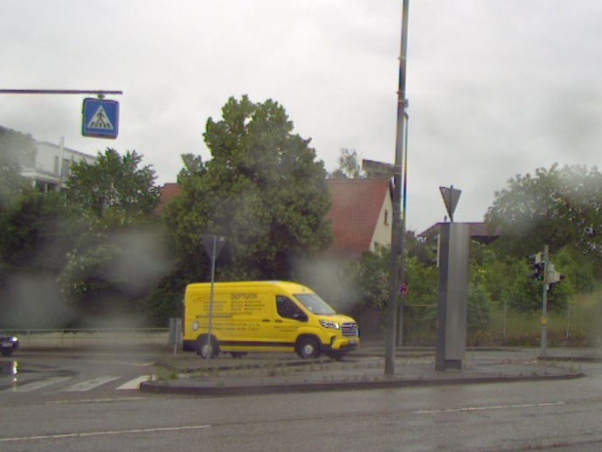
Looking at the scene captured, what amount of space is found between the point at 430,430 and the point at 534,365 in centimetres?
899

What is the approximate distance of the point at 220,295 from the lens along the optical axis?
91.0 feet

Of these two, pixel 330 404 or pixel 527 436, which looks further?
pixel 330 404

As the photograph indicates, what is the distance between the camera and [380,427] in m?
9.39

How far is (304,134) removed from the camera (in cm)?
4206

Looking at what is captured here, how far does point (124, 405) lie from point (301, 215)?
28.1 metres

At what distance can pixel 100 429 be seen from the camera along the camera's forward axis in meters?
9.01

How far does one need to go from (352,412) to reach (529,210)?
69.5 meters

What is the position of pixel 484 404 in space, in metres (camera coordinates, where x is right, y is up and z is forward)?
(2.51, -2.35, 11.62)

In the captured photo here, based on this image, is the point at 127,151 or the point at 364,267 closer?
the point at 364,267

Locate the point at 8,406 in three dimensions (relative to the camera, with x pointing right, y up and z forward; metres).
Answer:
(-3.75, -2.22, 10.90)

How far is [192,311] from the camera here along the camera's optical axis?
2814cm

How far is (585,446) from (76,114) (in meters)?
15.0

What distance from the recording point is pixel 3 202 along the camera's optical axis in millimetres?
46115

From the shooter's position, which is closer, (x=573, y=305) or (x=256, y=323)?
(x=256, y=323)

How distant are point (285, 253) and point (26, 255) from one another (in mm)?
14239

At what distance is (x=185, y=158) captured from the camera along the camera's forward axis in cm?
4156

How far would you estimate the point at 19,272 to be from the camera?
44.5 m

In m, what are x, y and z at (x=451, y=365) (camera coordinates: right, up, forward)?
(2.98, -2.68, 16.98)

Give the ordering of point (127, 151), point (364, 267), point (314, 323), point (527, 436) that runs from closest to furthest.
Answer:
point (527, 436)
point (314, 323)
point (364, 267)
point (127, 151)

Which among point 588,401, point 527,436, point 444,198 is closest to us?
point 527,436

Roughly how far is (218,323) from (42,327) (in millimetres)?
20749

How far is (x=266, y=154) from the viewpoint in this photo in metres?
39.7
